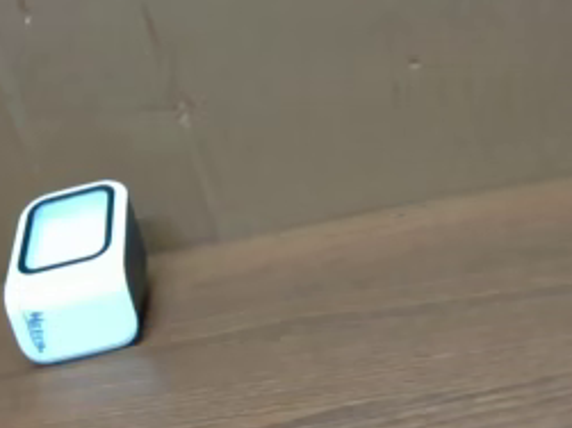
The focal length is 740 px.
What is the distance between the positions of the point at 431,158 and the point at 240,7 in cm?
19.7

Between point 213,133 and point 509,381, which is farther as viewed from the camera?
point 213,133

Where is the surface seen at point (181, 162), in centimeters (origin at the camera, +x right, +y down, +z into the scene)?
(-9.1, -4.4, 64.0)

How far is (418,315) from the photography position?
47.4 cm

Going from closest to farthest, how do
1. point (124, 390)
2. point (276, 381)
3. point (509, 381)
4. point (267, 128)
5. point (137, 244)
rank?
point (509, 381), point (276, 381), point (124, 390), point (137, 244), point (267, 128)

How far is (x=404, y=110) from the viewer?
0.604 metres

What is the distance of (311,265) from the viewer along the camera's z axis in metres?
0.575

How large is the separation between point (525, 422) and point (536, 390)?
0.025 meters

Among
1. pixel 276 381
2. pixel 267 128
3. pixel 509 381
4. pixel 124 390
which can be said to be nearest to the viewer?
pixel 509 381

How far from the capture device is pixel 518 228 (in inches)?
21.63

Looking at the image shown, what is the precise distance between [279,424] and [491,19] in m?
0.350

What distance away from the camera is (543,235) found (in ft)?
1.736

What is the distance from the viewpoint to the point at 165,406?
446 millimetres

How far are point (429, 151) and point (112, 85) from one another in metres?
0.269

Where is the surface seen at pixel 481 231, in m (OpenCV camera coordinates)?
(0.148, 0.013, 0.560)

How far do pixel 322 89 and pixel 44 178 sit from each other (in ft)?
0.856

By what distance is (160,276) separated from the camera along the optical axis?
62.5 centimetres

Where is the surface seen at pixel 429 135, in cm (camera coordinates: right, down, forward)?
(11.7, -6.4, 61.0)

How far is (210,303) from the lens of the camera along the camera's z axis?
0.555m

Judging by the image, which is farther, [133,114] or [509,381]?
[133,114]

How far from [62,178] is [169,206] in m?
0.099

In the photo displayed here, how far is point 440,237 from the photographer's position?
1.848ft

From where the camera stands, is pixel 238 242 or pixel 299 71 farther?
pixel 238 242
